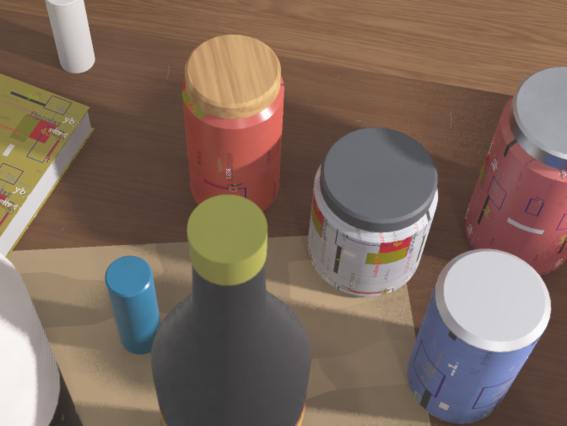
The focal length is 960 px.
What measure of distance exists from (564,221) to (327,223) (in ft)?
0.505

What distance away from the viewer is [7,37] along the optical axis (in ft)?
2.635

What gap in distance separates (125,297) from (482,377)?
0.716 feet

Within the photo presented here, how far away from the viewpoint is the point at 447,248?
2.317ft

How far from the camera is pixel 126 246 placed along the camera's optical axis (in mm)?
697

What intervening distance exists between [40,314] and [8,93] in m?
0.182

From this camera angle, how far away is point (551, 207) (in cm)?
61.3

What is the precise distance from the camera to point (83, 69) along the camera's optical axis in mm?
783

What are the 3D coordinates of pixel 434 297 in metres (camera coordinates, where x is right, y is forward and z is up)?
(0.087, 0.555, -0.049)

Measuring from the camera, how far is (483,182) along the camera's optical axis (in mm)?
656

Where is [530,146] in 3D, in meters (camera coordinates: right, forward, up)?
(0.150, 0.585, 0.040)

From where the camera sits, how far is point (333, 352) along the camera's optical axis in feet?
2.157

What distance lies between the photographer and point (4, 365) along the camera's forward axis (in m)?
0.393

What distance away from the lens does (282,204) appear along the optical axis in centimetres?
72.2

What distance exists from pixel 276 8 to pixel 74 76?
4.168 ft

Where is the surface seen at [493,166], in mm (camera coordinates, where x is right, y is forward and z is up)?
(138, 631, 30)
